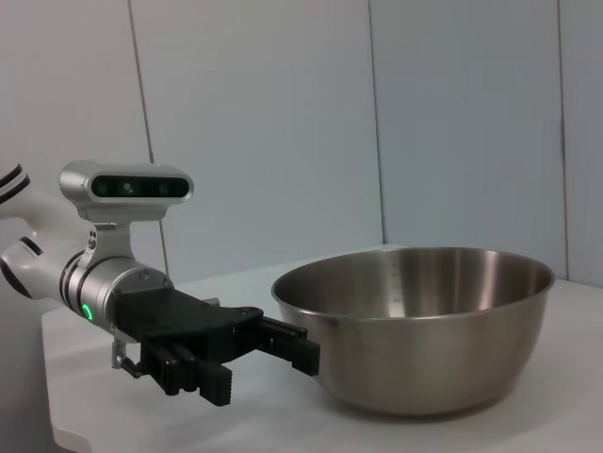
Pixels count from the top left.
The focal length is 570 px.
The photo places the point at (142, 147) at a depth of 85.9 centimetres.
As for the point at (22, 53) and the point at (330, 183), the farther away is the point at (330, 183).
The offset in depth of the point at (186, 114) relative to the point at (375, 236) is -17.6 centimetres.
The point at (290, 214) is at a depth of 97.7 centimetres.
